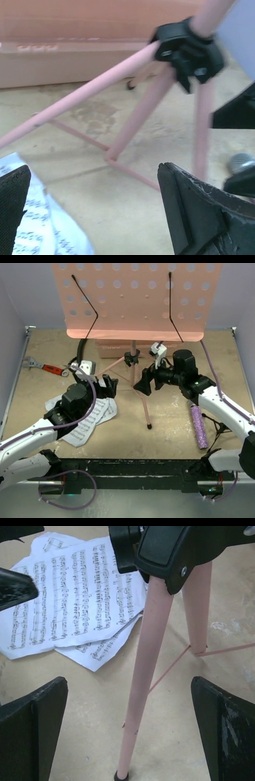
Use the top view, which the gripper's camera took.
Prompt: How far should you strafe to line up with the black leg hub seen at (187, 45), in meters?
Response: Right 0.067m.

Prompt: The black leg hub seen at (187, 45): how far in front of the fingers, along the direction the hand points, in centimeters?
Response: ~8.3cm.

